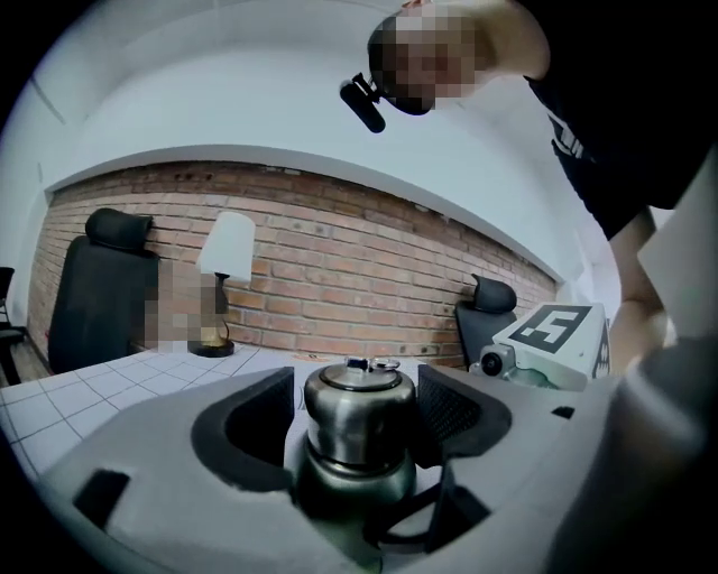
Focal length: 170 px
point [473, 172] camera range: 74cm
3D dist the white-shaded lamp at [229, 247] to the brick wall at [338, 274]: 36cm
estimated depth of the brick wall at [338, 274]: 61cm
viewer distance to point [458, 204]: 66cm
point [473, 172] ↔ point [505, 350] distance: 108cm
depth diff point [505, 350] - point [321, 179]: -54cm
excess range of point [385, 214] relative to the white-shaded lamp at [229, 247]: 34cm
